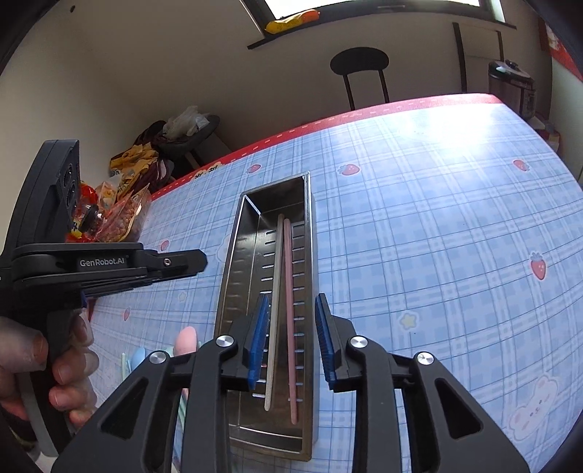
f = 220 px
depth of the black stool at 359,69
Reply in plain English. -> Its depth is about 26.8 in.
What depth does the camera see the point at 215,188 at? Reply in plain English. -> I'd estimate 16.2 in.
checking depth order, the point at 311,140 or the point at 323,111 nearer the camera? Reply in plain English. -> The point at 311,140 is nearer the lens.
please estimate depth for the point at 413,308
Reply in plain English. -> The camera is 6.6 in from the point at 413,308.
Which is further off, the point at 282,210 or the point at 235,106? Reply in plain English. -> I'd go with the point at 235,106.
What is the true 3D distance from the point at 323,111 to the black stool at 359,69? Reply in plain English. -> I get 13.6 in.
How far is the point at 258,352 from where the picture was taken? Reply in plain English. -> The camera is 3.3 in from the point at 258,352.
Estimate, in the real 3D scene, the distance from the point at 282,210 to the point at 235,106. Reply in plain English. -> Approximately 39.1 in.
